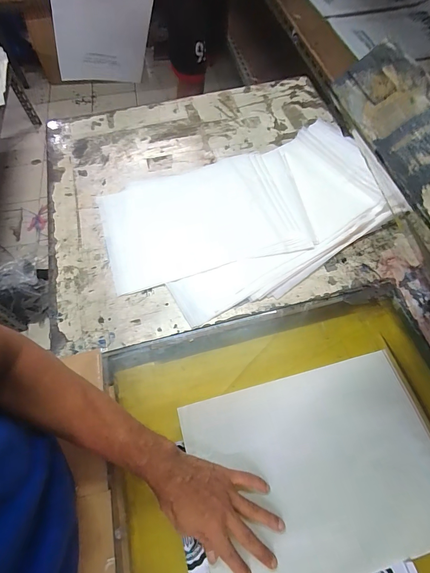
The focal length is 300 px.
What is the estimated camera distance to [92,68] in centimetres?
91.7

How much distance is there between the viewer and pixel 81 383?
37.1 centimetres

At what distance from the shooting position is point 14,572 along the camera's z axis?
0.740 ft

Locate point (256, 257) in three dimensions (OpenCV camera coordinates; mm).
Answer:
(78, -55, 576)

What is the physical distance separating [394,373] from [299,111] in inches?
25.63

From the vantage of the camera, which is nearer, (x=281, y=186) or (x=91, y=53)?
(x=281, y=186)

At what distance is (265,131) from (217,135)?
0.380ft

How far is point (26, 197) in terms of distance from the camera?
161.8 centimetres

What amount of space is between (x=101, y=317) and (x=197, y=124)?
535 millimetres

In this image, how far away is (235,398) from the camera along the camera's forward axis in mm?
475

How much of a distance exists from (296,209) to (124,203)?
0.362m

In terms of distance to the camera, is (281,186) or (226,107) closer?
(281,186)

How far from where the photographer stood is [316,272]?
1.868 feet

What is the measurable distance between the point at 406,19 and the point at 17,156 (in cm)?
196.6

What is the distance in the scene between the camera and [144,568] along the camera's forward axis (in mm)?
399

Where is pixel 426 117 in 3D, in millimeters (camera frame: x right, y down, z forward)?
(84, -67, 120)

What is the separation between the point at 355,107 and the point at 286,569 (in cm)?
49.6

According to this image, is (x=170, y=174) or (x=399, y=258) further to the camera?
(x=170, y=174)

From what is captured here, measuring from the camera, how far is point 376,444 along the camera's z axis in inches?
17.27

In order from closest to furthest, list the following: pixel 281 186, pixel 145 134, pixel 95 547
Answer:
pixel 95 547 → pixel 281 186 → pixel 145 134

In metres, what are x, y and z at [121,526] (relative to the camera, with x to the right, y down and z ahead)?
(-0.125, 0.320, 0.406)

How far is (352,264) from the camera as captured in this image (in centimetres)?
57.7

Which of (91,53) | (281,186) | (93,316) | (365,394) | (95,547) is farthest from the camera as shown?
(91,53)
